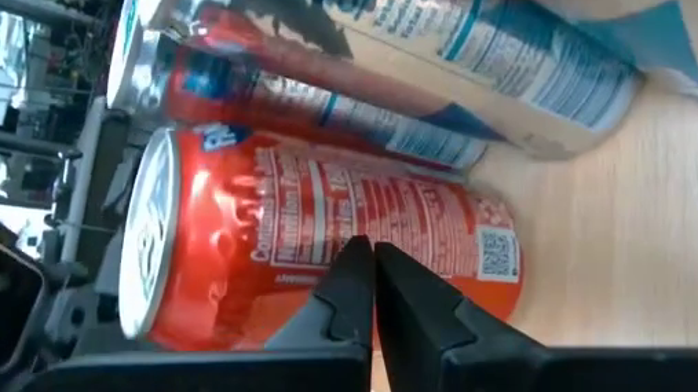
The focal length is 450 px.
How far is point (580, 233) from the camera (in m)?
0.14
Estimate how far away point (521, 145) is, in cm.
13.9
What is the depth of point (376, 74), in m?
0.10
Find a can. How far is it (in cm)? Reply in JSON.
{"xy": [255, 200], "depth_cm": 10.7}
